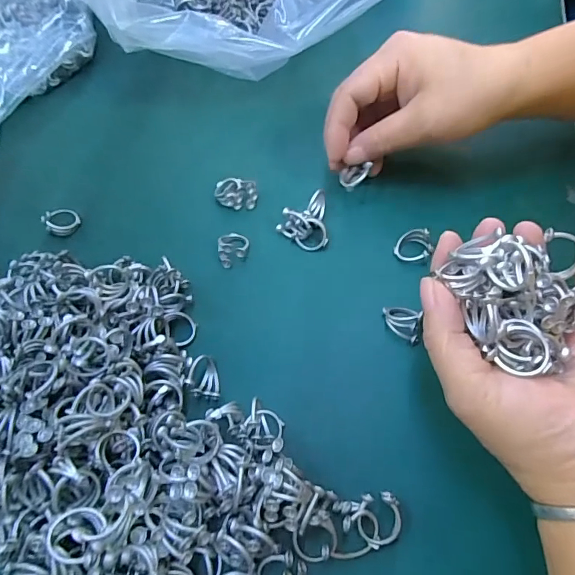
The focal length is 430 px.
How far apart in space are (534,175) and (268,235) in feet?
0.644

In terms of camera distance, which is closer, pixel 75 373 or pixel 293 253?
pixel 75 373

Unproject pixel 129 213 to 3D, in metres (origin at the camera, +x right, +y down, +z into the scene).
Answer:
(-0.118, -0.056, 0.324)

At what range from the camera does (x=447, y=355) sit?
18.7 centimetres

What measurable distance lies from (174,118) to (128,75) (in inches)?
2.91

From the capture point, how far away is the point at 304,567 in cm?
20.2

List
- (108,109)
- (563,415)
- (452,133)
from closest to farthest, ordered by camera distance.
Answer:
1. (563,415)
2. (452,133)
3. (108,109)

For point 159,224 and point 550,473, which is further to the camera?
point 159,224

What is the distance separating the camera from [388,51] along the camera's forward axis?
25.8cm

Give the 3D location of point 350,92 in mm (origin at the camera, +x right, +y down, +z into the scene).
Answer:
(39, -120, 268)

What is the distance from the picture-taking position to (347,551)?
0.205 meters

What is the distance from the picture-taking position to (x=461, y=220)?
29.8 centimetres

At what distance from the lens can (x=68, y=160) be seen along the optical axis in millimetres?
356

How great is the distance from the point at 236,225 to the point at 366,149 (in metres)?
0.100

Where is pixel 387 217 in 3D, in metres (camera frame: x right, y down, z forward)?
(0.069, -0.048, 0.299)

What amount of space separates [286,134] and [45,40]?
234mm

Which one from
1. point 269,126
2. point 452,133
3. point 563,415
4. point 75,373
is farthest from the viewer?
point 269,126

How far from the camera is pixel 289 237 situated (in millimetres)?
293

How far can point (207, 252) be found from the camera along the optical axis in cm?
29.4

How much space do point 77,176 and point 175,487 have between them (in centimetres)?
26.0

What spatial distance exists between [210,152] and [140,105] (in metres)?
0.098

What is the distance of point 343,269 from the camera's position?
284 millimetres

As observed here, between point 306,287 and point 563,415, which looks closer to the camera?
point 563,415
